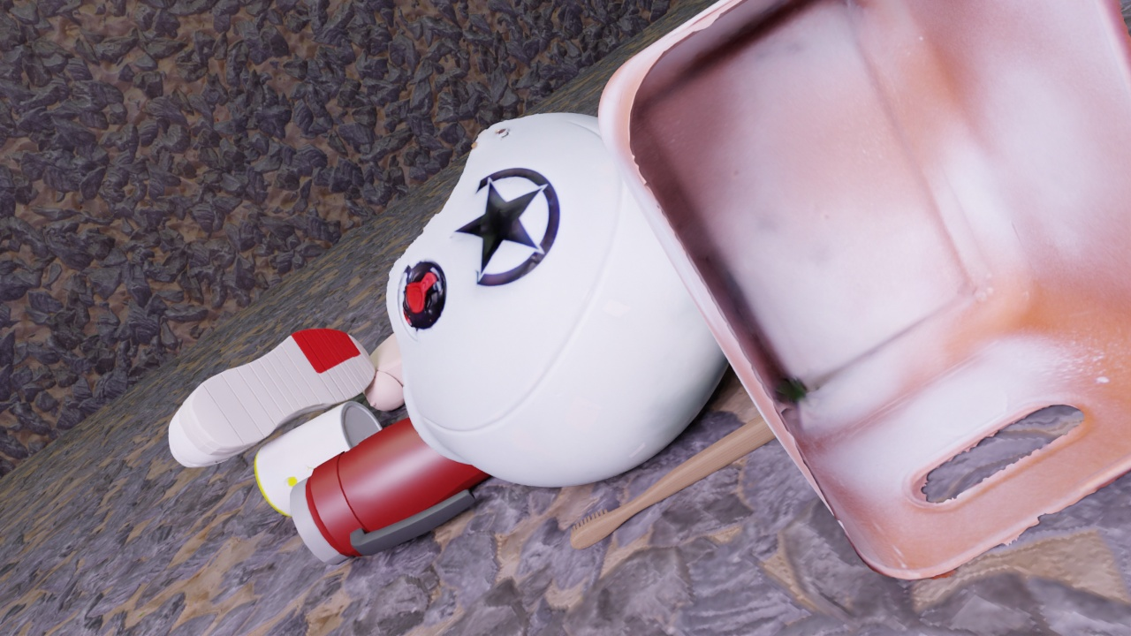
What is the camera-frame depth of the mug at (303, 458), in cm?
81.6
